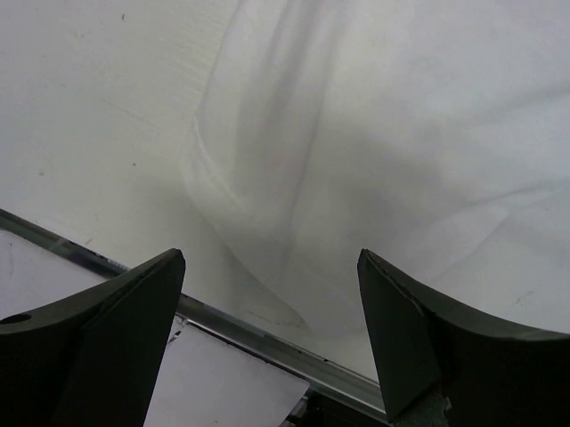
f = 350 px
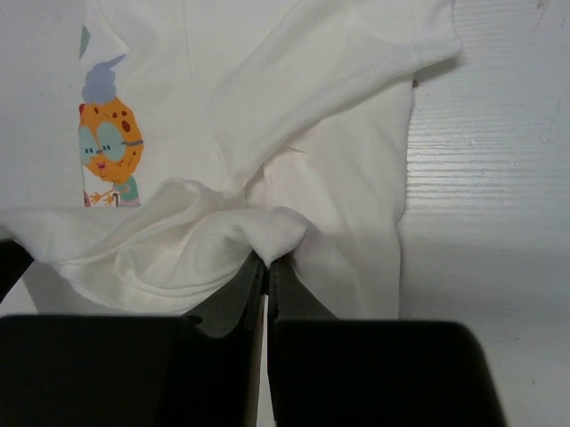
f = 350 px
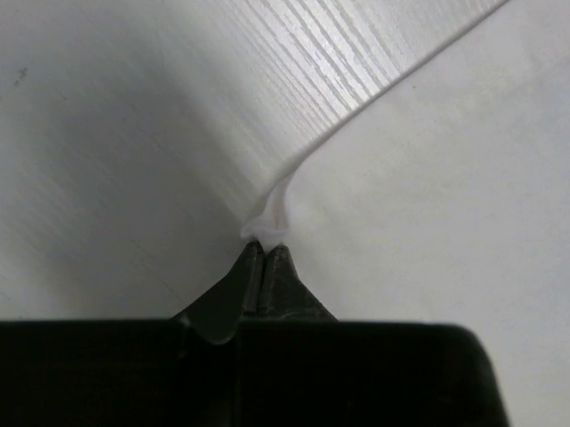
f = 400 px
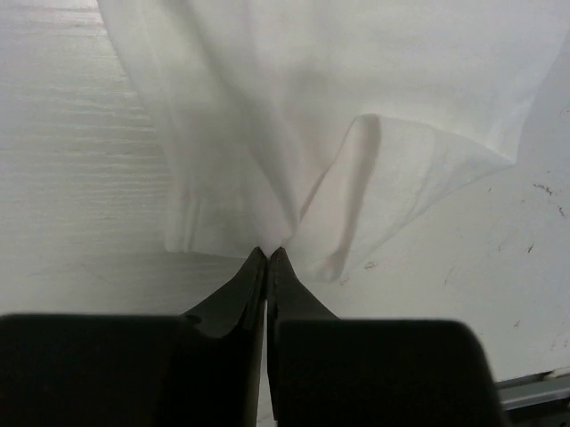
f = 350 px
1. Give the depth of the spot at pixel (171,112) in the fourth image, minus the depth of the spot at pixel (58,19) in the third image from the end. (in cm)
-18.2 centimeters.
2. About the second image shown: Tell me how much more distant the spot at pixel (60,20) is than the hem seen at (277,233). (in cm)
17.3 centimeters.
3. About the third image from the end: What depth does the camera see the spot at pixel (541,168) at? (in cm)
18.5 centimeters.
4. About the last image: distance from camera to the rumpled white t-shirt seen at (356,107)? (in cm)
14.1 centimeters.
